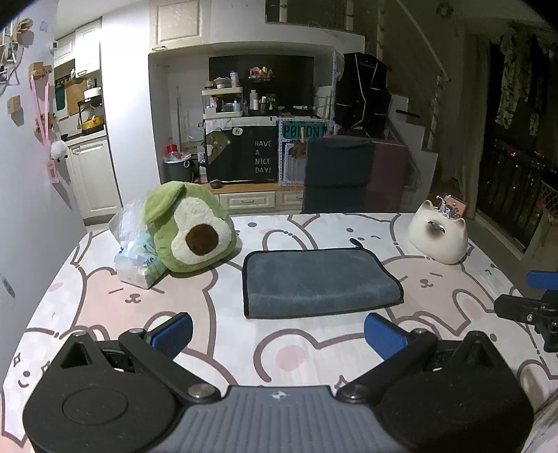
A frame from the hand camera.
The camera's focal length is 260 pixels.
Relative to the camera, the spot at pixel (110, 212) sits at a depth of 2.14 m.
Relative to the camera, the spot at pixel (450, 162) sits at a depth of 2.55 m.
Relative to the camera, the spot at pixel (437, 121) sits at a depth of 1.92 m.
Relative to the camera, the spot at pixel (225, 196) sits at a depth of 2.18 m.
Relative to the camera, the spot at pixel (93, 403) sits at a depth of 0.04 m.
